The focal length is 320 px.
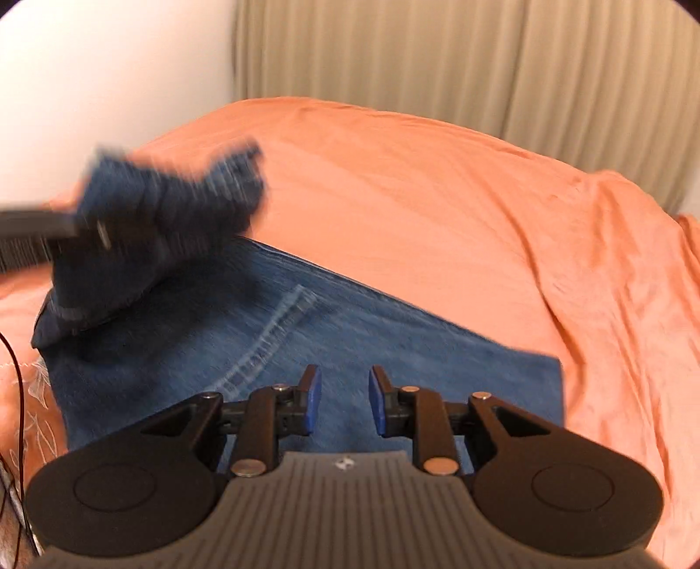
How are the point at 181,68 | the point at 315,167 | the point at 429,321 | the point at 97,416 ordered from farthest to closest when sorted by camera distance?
the point at 181,68 > the point at 315,167 > the point at 429,321 > the point at 97,416

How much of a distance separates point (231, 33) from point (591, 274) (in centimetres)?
166.6

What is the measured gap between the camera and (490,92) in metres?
1.104

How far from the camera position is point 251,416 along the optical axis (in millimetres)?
75

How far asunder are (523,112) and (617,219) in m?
0.934

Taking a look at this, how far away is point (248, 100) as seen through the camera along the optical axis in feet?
2.723

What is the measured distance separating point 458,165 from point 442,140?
0.543 feet

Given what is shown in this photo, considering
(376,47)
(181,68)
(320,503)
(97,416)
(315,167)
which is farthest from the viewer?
(376,47)

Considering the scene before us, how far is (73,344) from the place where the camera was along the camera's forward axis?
0.698 feet

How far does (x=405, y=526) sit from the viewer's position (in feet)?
0.132

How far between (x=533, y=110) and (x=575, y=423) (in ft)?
4.871

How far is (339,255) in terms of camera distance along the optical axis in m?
0.363

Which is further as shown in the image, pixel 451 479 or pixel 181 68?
pixel 181 68

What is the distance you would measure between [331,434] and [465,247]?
0.999 feet

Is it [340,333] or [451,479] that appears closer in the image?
[451,479]

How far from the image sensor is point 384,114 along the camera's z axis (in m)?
0.848

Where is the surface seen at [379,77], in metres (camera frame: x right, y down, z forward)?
(0.152, -0.963, 1.183)

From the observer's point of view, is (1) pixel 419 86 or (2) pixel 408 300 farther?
(1) pixel 419 86

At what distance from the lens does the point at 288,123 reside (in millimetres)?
690

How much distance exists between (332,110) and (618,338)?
89.1 centimetres

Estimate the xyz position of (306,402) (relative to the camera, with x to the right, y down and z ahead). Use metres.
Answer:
(-0.012, 0.032, 0.092)

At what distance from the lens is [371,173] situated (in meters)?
0.534

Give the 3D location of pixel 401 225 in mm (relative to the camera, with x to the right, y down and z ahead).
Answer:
(76, -94, 423)
